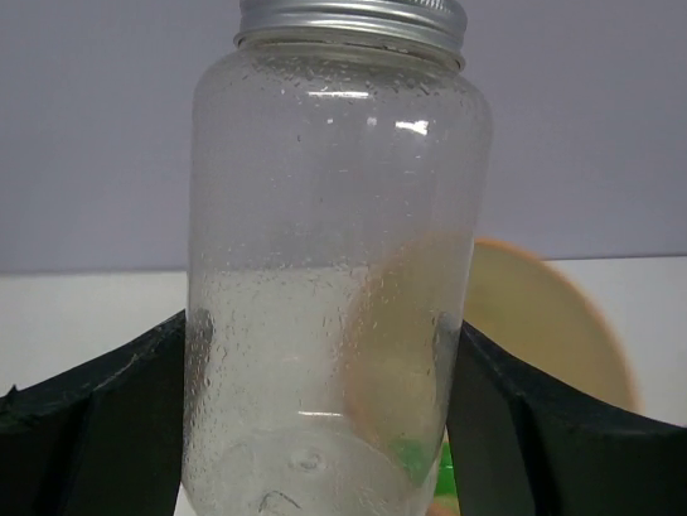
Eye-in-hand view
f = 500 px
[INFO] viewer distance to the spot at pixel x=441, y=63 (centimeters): 10
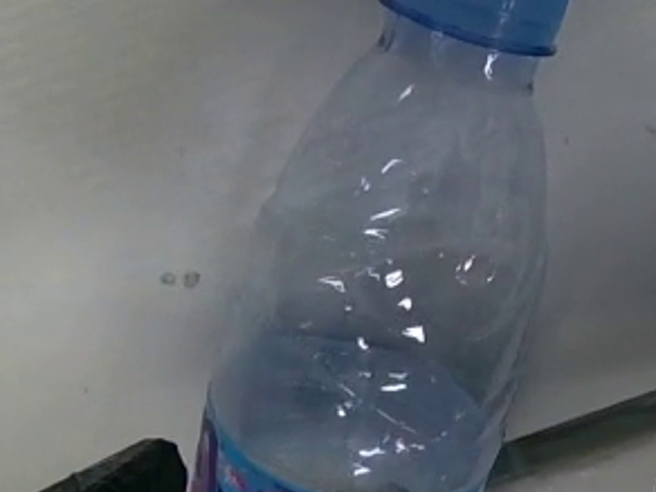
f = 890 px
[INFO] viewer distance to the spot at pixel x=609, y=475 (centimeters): 24
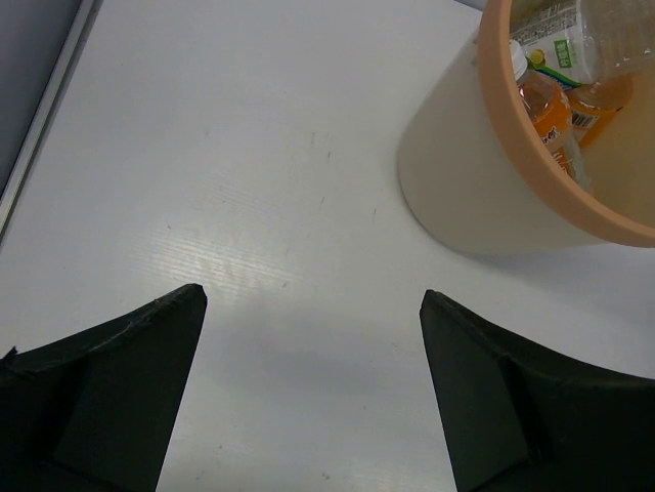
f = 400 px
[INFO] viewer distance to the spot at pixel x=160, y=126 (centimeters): 44
